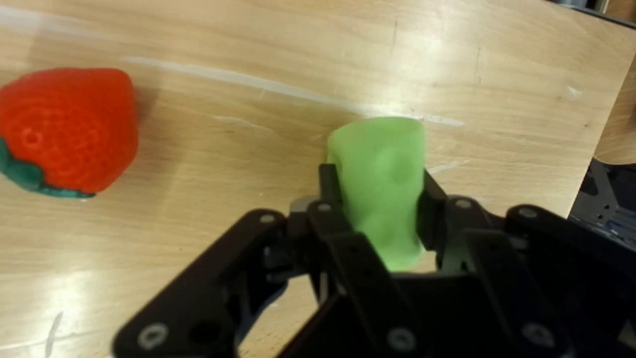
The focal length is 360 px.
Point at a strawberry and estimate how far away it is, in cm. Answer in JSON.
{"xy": [75, 125], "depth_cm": 11.7}
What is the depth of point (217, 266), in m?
0.096
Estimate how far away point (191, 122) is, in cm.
16.5
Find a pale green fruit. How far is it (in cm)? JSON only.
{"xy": [381, 154], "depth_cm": 14.1}
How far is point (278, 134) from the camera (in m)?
0.179
